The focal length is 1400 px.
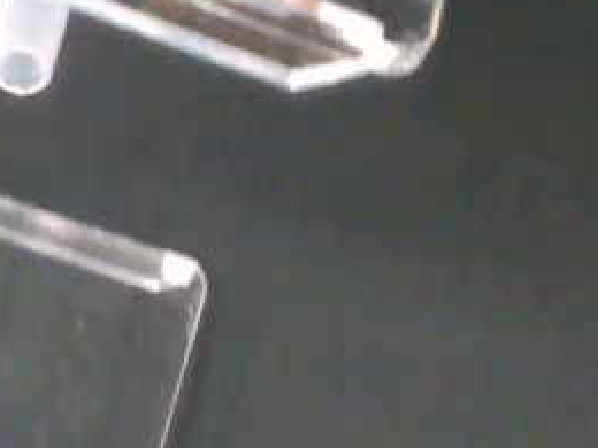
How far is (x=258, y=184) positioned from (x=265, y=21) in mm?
215

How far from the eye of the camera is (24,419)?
31.2cm

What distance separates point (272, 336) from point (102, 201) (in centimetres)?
5.4

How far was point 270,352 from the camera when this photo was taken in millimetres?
341

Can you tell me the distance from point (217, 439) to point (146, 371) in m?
0.023

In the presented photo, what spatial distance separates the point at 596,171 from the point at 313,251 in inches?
3.69

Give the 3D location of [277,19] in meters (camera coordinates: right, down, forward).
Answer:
(-0.002, -0.022, 0.151)

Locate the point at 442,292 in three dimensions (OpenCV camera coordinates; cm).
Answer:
(3.7, 1.8, 36.4)

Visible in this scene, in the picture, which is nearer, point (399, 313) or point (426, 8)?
point (426, 8)

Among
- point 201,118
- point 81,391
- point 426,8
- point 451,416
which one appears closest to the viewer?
point 426,8

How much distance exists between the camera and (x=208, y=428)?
12.78 inches

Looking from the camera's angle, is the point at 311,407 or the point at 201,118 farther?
the point at 201,118

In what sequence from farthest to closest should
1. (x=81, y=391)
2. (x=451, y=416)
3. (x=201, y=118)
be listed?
(x=201, y=118), (x=451, y=416), (x=81, y=391)

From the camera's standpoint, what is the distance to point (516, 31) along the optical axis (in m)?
0.422

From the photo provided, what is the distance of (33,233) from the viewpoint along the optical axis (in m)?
0.338

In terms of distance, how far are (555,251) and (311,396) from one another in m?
0.087

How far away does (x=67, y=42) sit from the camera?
37.2 centimetres

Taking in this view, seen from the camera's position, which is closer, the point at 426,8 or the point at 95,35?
the point at 426,8

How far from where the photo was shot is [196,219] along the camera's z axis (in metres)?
0.355

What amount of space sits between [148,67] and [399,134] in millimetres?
71

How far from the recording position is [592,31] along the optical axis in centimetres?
43.1

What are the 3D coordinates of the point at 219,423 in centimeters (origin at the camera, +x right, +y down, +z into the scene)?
(-1.9, 4.7, 32.6)

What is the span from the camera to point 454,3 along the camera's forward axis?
0.421 m
